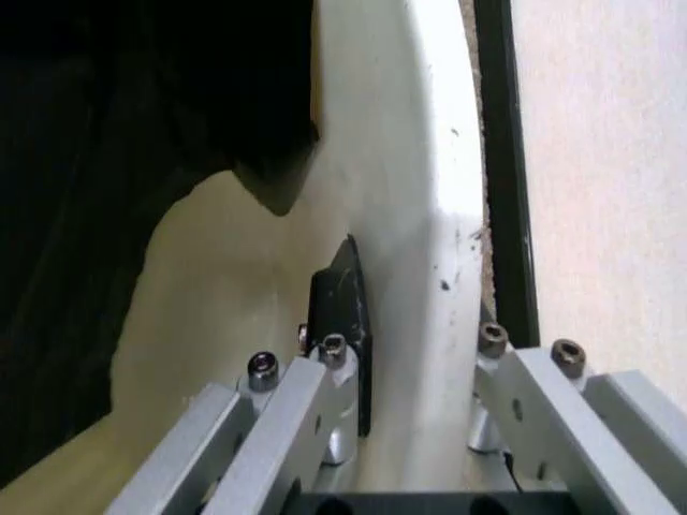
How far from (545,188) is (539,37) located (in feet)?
0.349

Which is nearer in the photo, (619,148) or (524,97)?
(619,148)

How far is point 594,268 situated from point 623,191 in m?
0.048

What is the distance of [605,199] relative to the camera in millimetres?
263

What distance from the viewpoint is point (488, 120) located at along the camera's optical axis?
383mm

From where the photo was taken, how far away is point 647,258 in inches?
9.24

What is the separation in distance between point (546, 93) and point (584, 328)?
15.9cm

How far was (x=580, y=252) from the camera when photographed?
28.4cm

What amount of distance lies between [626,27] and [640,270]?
0.131 metres

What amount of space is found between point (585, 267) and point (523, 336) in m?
0.086

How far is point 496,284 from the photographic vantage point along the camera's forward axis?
0.380 m

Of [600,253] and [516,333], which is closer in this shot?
[600,253]

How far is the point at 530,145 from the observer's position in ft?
1.104

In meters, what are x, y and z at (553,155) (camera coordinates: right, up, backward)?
(0.190, 0.071, -0.310)

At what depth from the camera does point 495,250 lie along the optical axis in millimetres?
378

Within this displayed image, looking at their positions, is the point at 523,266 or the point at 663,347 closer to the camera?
the point at 663,347

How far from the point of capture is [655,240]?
230mm

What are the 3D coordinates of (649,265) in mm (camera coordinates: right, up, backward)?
(209, -3, -234)

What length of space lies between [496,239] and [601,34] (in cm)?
16.2

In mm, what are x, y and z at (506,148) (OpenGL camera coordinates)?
(172, 87, -361)

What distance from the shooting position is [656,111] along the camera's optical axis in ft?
0.754
